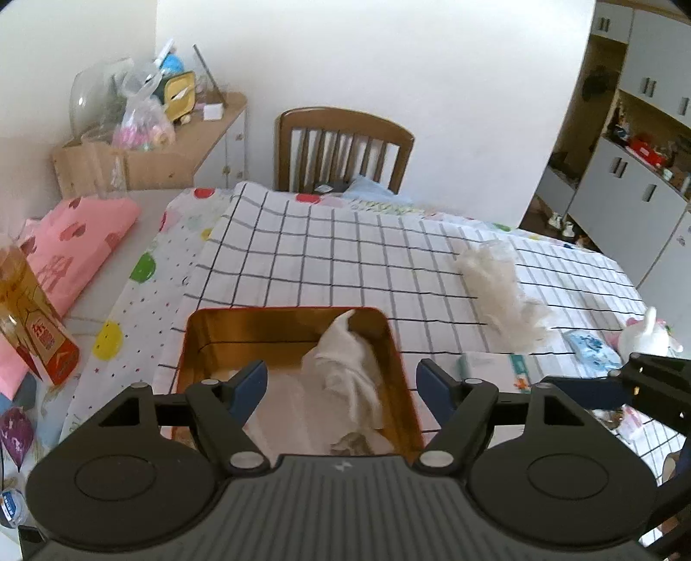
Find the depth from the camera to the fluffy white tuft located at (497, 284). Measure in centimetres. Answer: 40.2
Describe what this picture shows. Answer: A black gripper reaches over a table with a checked cloth, where a brown tray holds crumpled whitish material, with other items around it and a wooden chair against a white wall behind.
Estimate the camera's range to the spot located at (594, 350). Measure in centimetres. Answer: 37.0
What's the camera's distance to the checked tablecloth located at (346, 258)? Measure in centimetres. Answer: 44.3
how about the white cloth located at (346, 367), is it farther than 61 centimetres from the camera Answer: No
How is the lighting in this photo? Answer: Bright and fairly even
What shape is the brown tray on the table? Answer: The brown tray is rectangular with rounded corners.
